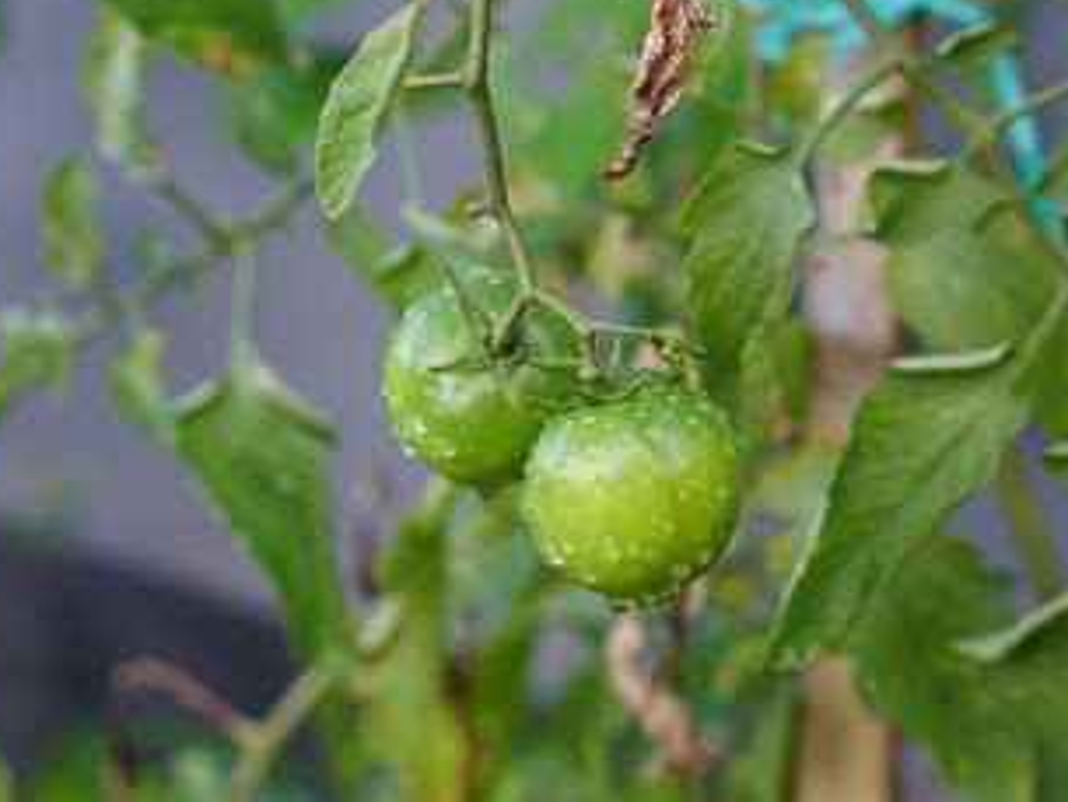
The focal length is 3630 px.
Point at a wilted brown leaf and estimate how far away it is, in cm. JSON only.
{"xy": [660, 40], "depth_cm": 56.9}
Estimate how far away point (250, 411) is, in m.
0.849
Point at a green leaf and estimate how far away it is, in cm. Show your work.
Pixel: (898, 492)
Endpoints: (775, 663), (999, 351)
Apparent size = √((999 − 775)² + (663 − 351)²) = 384 px
True size ≈ 7.3 cm
Distance from the camera = focal length × true size ÷ apparent size = 3630 × 7.3 ÷ 384 = 69.0 cm
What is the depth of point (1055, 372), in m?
0.749
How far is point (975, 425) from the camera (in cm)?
69.8
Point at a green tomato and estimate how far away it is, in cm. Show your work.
Pixel: (635, 492)
Endpoints: (544, 555), (730, 429)
Apparent size = √((730 − 544)² + (555 − 429)²) = 225 px
True size ≈ 3.7 cm
Distance from the camera = focal length × true size ÷ apparent size = 3630 × 3.7 ÷ 225 = 59.7 cm
